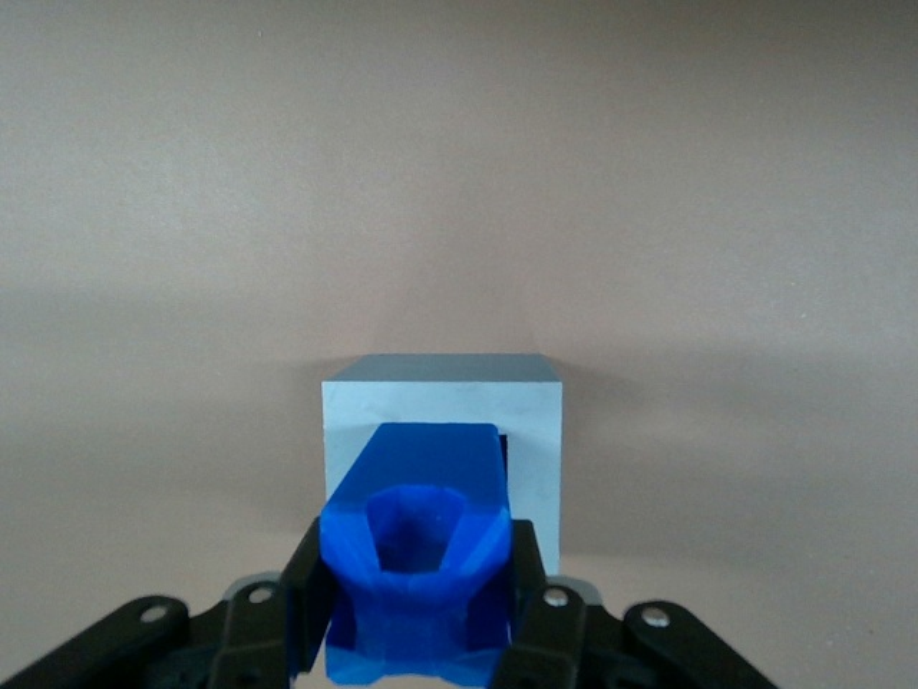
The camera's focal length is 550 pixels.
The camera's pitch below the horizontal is 84 degrees.
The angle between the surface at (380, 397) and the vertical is 81 degrees.
